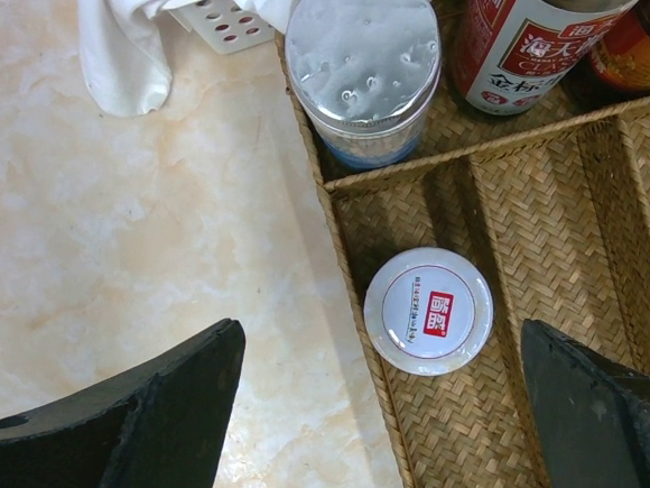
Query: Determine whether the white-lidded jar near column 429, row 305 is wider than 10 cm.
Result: no
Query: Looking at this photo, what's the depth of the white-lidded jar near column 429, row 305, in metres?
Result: 0.230 m
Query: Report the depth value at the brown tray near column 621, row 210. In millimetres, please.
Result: 290 mm
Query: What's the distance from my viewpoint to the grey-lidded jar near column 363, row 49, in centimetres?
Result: 17.2 cm
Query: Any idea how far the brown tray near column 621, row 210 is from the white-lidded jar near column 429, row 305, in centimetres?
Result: 14.6 cm
